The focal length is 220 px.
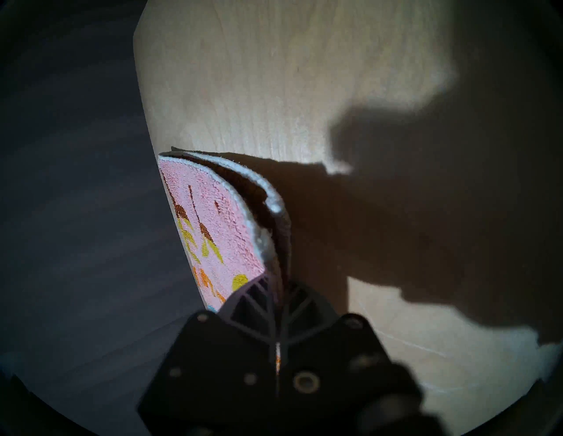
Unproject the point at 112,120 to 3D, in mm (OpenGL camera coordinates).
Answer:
(-599, 345, -676)

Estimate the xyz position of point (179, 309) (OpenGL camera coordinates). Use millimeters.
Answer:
(-531, -499, -1094)

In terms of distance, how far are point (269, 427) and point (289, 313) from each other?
49 millimetres

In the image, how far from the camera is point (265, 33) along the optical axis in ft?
0.31

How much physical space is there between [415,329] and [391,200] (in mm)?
62

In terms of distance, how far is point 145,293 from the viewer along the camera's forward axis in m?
0.95

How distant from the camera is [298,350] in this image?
62 mm

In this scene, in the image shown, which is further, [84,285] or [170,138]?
[84,285]

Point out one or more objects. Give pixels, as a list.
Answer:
- towel (214, 228)

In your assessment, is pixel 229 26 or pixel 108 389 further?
pixel 108 389

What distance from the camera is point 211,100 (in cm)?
15.7

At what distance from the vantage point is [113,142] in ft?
2.31

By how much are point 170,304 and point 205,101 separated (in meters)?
1.16

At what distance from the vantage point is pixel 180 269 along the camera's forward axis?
3.397ft

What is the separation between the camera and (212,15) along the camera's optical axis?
0.12 m

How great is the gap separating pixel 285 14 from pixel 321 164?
7.0 centimetres

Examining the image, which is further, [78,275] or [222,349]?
[78,275]

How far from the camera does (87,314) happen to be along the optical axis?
2.586 ft
